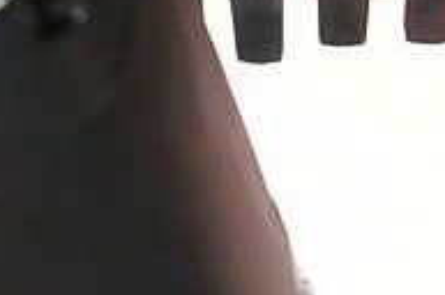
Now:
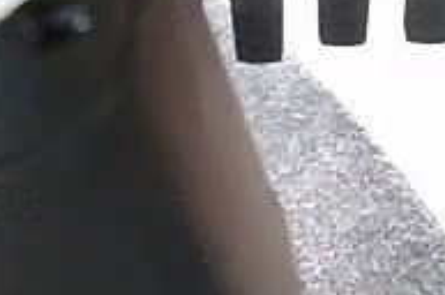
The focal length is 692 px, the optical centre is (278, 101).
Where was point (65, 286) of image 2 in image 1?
on the gripper
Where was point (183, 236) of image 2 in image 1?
on the gripper
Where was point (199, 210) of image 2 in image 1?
on the gripper
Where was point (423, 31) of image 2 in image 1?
on the gripper
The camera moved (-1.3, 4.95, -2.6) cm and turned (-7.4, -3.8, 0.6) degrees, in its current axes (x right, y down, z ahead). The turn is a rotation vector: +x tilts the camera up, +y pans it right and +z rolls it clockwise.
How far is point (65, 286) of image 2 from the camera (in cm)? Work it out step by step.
Match in image 1: it moves with the camera, so can't triangulate
Depth ≈ 5.8 cm
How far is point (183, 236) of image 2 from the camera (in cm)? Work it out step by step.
Match in image 1: it moves with the camera, so can't triangulate
Depth ≈ 6.1 cm
